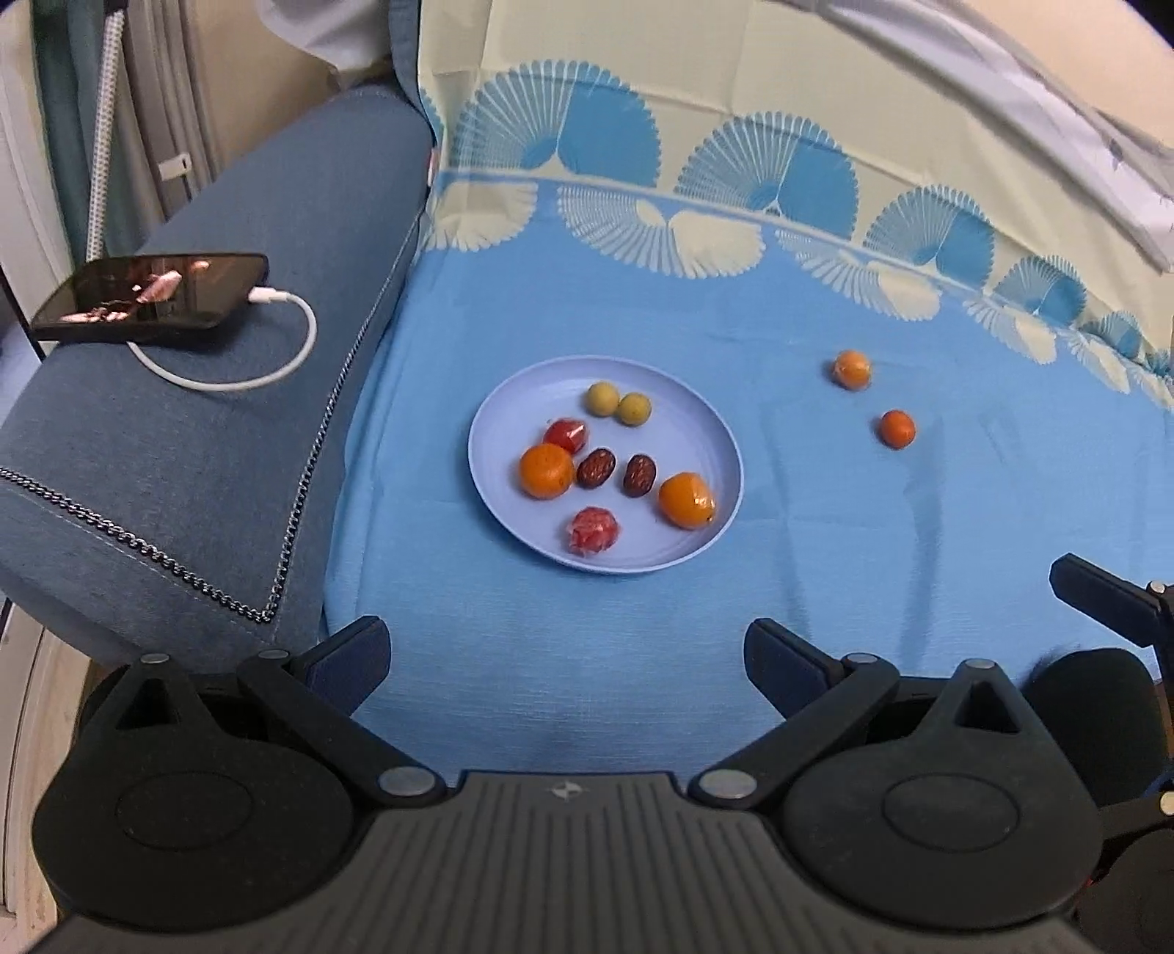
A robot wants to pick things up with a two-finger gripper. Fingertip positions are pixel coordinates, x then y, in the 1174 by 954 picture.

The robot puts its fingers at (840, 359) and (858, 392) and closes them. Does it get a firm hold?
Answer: Yes

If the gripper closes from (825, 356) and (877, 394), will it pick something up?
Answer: Yes

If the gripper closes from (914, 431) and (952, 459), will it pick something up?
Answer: No

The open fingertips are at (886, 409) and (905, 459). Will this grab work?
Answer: Yes

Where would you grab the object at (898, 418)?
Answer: [[865, 412], [923, 452]]

